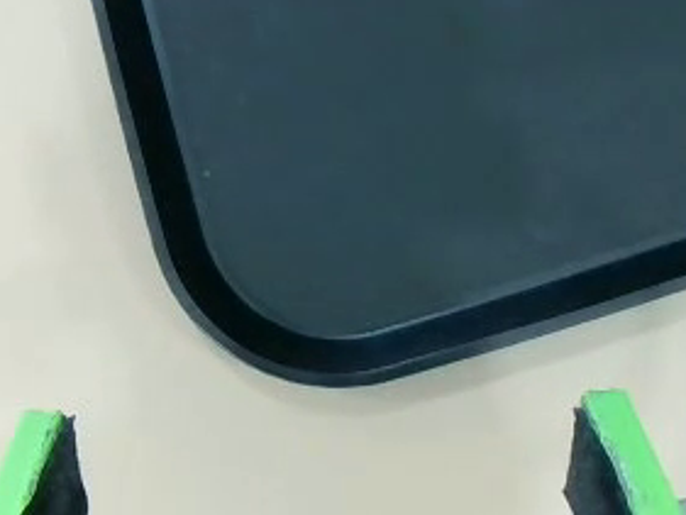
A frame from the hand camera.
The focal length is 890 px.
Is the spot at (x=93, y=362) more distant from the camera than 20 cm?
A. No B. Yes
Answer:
B. Yes
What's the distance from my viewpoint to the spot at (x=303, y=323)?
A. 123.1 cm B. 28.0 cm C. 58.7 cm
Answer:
B. 28.0 cm
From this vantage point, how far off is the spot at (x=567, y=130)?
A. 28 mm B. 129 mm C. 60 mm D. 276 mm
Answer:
D. 276 mm
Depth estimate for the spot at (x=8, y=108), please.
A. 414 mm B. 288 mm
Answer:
B. 288 mm
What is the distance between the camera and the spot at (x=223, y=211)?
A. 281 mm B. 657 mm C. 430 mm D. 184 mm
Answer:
A. 281 mm
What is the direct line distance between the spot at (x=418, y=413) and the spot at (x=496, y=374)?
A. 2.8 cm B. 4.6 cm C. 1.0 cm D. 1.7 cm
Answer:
A. 2.8 cm
